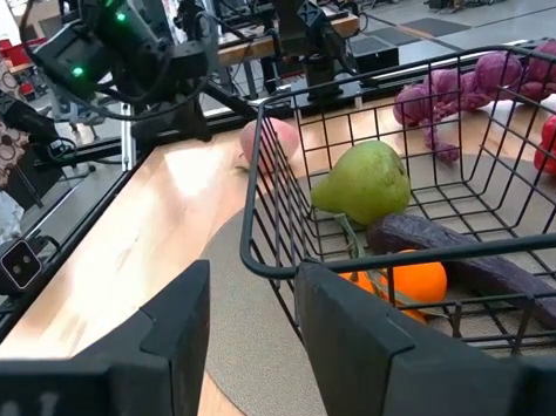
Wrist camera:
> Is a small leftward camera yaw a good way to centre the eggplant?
no
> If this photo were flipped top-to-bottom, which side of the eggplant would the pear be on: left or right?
left
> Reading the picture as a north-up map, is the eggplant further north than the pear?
no
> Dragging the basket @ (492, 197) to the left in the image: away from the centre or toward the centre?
toward the centre
